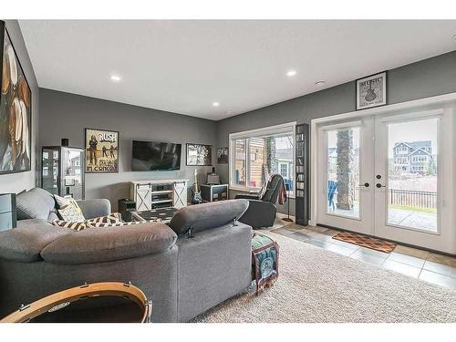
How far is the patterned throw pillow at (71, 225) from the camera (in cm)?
149.7
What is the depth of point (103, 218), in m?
1.97
